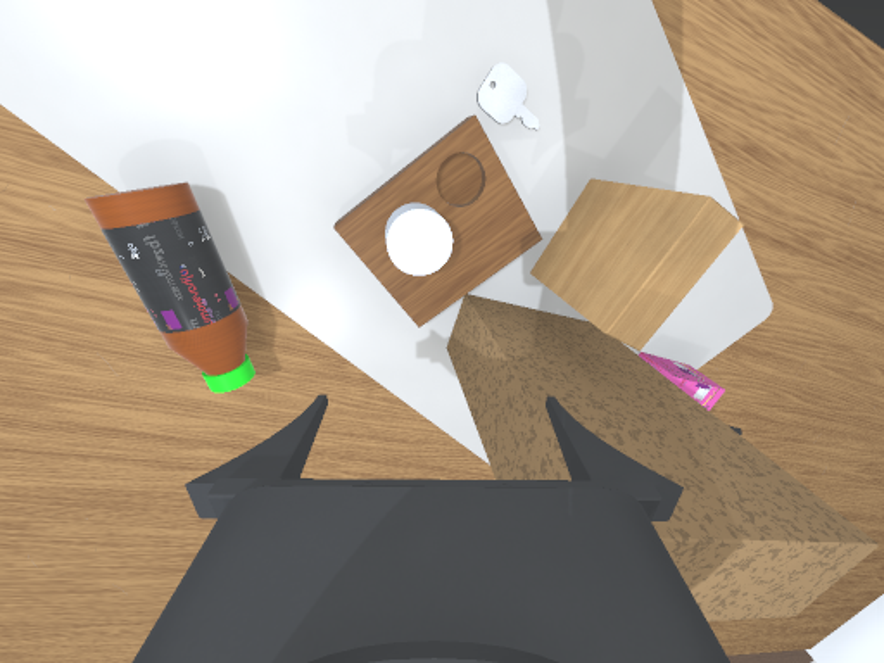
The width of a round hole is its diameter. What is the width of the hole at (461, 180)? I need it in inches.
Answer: around 1.3 in
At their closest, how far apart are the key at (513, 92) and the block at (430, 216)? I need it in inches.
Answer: around 0.4 in
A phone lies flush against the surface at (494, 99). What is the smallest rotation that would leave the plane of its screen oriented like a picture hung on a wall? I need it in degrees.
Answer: around 90°
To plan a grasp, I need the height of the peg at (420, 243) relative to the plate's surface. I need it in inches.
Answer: around 1.0 in
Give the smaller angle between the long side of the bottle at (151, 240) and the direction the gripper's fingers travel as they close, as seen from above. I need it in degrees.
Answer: around 82°
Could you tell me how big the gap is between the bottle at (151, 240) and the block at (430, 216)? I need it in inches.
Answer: around 2.8 in
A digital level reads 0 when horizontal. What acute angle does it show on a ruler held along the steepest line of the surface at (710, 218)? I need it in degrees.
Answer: around 1°
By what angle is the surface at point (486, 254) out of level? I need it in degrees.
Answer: around 0°
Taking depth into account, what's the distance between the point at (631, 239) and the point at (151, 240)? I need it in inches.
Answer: around 10.2 in
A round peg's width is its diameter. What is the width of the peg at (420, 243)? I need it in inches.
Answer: around 1.6 in
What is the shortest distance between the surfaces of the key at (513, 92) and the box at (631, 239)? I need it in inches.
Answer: around 2.1 in
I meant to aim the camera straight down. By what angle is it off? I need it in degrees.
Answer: around 29°
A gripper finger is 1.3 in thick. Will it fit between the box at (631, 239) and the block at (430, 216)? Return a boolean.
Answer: false
